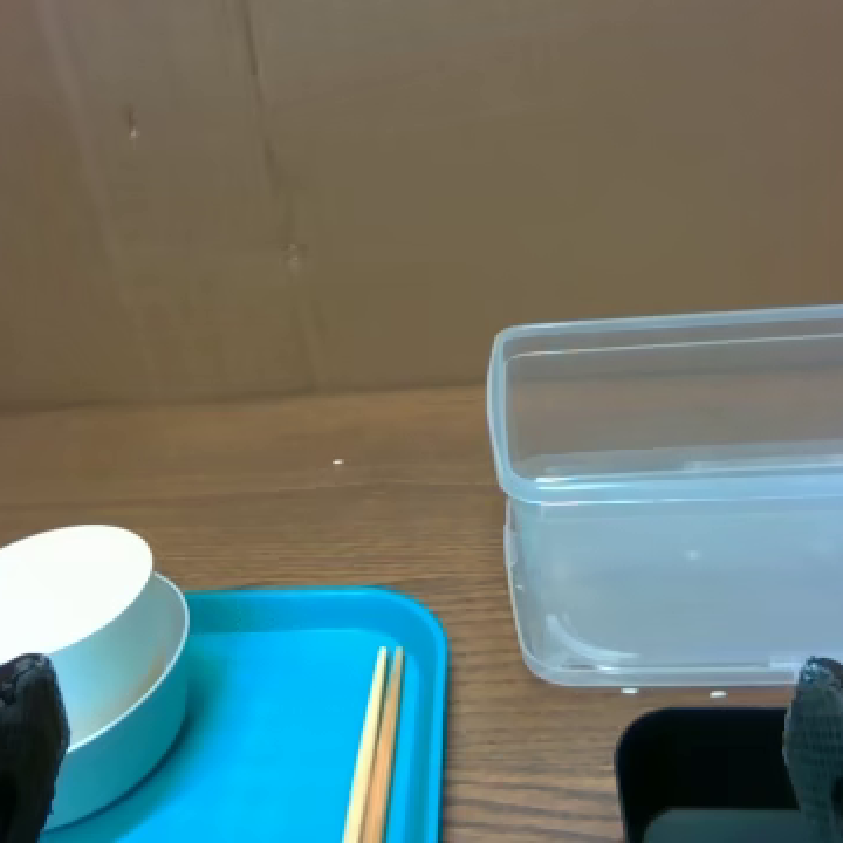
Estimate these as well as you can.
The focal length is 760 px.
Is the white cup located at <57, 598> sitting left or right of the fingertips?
Left
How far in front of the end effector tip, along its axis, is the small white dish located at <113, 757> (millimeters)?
~132 mm
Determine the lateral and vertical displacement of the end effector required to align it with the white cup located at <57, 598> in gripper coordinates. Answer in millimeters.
Left by 139 mm, then down by 110 mm
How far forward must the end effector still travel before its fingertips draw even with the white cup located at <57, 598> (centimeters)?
~16.0 cm
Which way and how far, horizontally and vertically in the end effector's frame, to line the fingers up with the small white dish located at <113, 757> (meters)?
Left by 0.116 m, then down by 0.162 m
